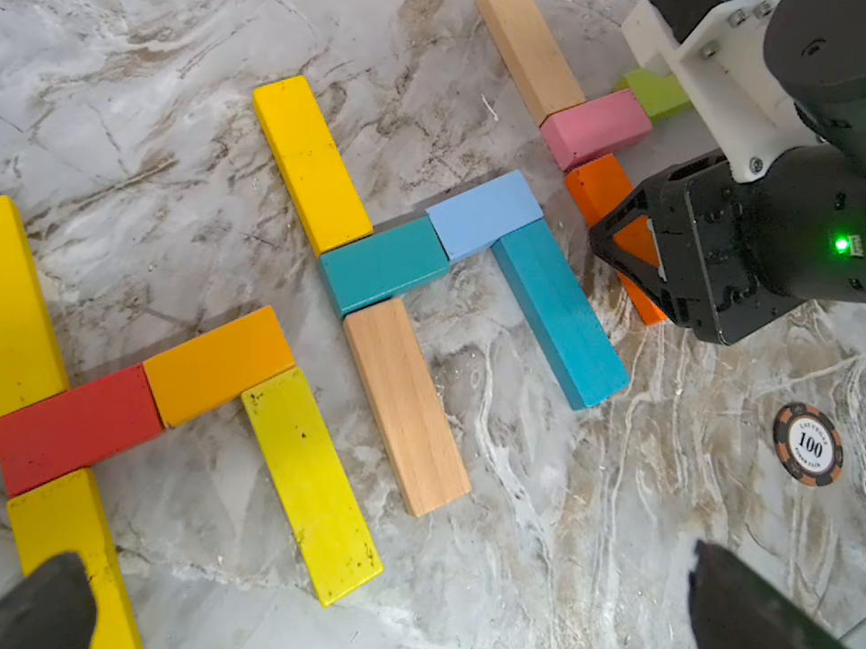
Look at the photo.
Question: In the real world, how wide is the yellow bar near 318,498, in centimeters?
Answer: About 2.8 cm.

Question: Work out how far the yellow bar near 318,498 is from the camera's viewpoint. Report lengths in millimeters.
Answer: About 258 mm.

